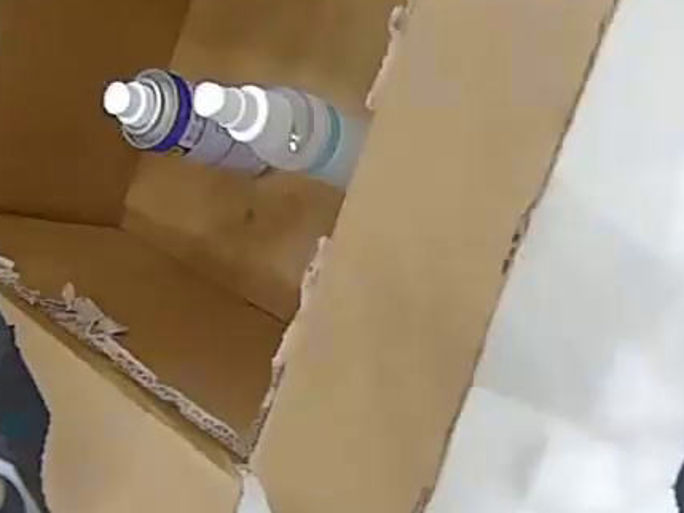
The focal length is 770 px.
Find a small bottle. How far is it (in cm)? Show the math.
Pixel: (297, 129)
Edges: (265, 163), (287, 88)
Apparent span = sqrt((287 - 265)^2 + (163 - 88)^2) = 78 px
Real span: about 3.9 cm
Depth = focal length * real span / apparent span = 770 * 3.9 / 78 = 38.5 cm
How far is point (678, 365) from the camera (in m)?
0.357
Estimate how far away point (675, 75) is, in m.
0.371
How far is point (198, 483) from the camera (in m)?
0.287
